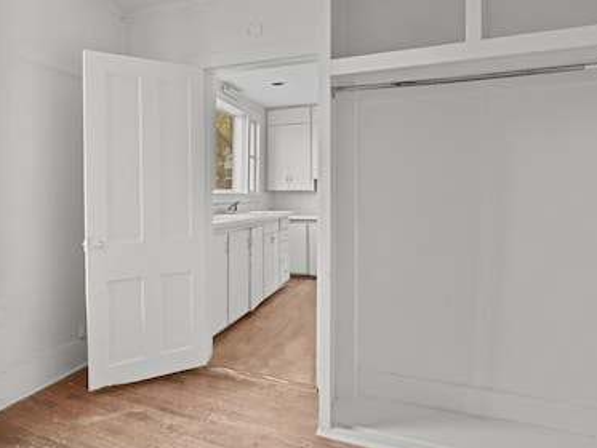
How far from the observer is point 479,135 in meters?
2.61

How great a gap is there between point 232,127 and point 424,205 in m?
4.06

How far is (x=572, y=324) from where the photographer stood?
256 cm

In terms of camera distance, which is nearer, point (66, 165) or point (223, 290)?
point (66, 165)

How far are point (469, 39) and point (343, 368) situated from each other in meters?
1.99

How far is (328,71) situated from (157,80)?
4.07 feet

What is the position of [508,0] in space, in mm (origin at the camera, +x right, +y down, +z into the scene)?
(1103, -1218, 2463)

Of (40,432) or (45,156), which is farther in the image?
(45,156)

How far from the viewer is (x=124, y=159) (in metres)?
2.66

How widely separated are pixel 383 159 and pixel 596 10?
4.07 feet

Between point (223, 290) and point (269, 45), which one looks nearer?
point (269, 45)

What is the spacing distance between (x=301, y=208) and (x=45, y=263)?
4.98 m

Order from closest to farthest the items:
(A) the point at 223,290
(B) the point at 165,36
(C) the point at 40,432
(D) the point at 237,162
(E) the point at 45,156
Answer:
(C) the point at 40,432 < (E) the point at 45,156 < (B) the point at 165,36 < (A) the point at 223,290 < (D) the point at 237,162

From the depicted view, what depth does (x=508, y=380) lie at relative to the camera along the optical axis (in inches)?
105

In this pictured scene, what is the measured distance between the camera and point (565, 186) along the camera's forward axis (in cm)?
252

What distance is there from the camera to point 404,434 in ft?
7.96

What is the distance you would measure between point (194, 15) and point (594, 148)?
2632mm

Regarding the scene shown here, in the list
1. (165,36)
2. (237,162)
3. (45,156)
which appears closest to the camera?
(45,156)

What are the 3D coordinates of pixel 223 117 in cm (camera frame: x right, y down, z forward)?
(-109, -151, 588)

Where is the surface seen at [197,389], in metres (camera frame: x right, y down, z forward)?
(-0.68, 1.07, 2.83)

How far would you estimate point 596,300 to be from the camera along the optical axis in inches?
99.2

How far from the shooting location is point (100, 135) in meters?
2.55

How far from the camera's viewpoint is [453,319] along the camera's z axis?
2730 mm
